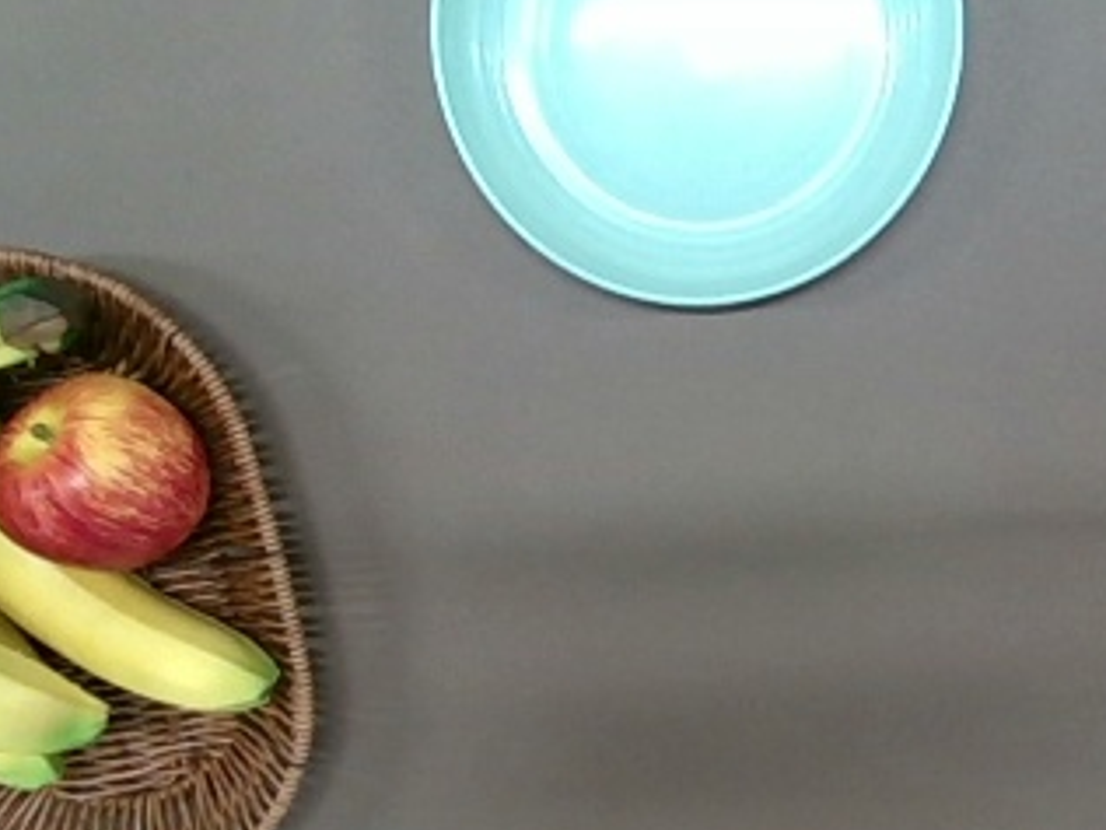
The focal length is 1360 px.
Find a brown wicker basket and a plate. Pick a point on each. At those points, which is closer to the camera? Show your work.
Brown wicker basket: at (152, 814), depth ~ 57.7 cm
Plate: at (694, 26), depth ~ 51.6 cm
Comparison: 51.6 < 57.7
Closer: plate
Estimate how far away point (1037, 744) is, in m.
0.576
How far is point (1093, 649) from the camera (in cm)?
56.7
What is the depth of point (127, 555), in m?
0.523
